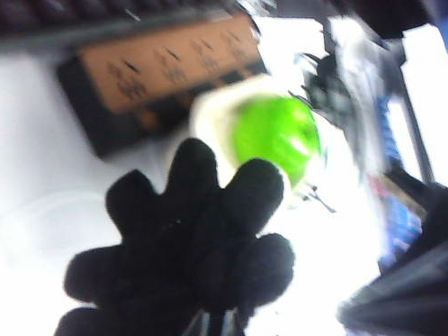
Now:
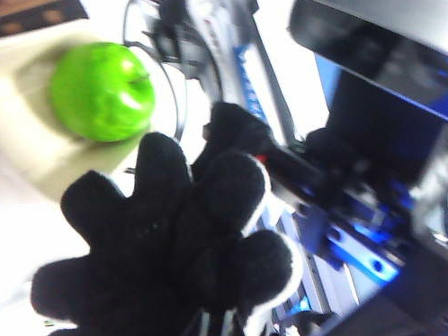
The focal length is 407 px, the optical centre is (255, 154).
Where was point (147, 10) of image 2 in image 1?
[306, 67]
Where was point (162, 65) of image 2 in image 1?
[313, 113]
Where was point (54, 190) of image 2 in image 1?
hidden
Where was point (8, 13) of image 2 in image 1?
[217, 72]
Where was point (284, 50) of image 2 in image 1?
[430, 103]
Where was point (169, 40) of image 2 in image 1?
[322, 93]
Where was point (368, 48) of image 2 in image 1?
out of view
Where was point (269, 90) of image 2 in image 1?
[412, 139]
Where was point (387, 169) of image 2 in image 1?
out of view
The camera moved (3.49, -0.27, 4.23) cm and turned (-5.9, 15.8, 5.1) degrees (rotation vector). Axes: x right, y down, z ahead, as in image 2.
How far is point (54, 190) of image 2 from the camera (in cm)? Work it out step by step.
Same point in image 1: hidden, so can't triangulate
Depth ≈ 29.1 cm
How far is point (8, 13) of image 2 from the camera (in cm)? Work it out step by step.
Same point in image 1: (217, 72)
Lens distortion: small
Without the rotation = (217, 72) rotated by (5.9, -15.8, -5.1) degrees = (85, 29)
Parallax in x = 85 - 8 = 77 px
Pixels from centre = 85 - 255 = -170 px
Depth = (focal length * move right - pixels from centre * move ahead) / parallax = (407 * 3.49 - (-170) * 4.23) / 77 = (1420.43 - (-719.1)) / 77 = 2139.53 / 77 = 27.8 cm
